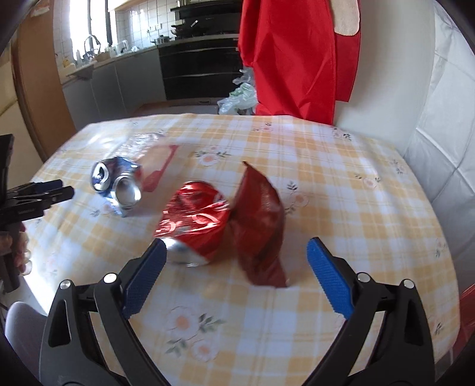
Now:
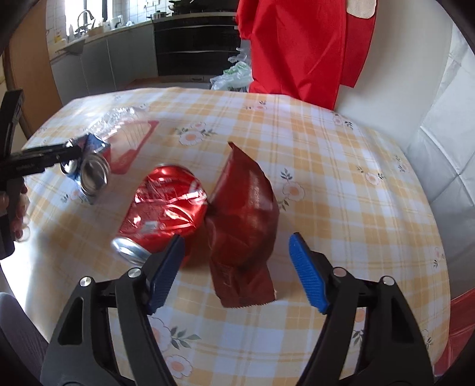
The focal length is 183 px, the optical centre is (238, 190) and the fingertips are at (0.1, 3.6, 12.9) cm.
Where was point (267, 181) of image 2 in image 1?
[275, 192]
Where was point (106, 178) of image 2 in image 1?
[140, 194]
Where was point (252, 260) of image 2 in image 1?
[267, 255]
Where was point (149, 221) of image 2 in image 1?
[182, 226]
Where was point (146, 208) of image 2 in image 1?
[178, 216]
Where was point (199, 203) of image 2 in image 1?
[223, 210]
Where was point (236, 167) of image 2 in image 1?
[251, 181]
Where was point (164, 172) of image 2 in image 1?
[191, 188]
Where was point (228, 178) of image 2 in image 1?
[245, 187]
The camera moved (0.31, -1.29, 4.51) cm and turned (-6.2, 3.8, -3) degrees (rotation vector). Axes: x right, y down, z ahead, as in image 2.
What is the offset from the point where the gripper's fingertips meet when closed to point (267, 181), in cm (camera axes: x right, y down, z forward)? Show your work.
In image 1: (275, 192)
Lens distortion: small
Without the rotation = (275, 192) rotated by (6.2, -3.8, 3) degrees = (263, 174)
Shift in y = 174 − 181 = -7 px, too small to triangulate
Depth by eye ≈ 15.7 cm
Right of the camera = (x − centre x) × depth ÷ focal length = (267 − 238) × 15.7 ÷ 183 = 2.5 cm
Down from the camera = (y − centre y) × depth ÷ focal length = (181 − 190) × 15.7 ÷ 183 = -0.8 cm
From the fingertips = (right, down, depth) − fingertips = (2.5, -0.8, 15.7) − (0.1, 3.6, 12.9) = (2.4, -4.4, 2.8) cm
Would the fingertips close on that exact spot? no
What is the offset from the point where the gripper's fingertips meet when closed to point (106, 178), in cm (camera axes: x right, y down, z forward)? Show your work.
In image 1: (140, 194)
Lens distortion: too large to triangulate
Depth by eye ≈ 17.8 cm
Right of the camera ≈ -15.8 cm
Down from the camera ≈ -1.4 cm
From the fingertips = (right, down, depth) − fingertips = (-15.8, -1.4, 17.8) − (0.1, 3.6, 12.9) = (-15.9, -5.0, 4.9) cm
Would the fingertips close on that exact spot? no
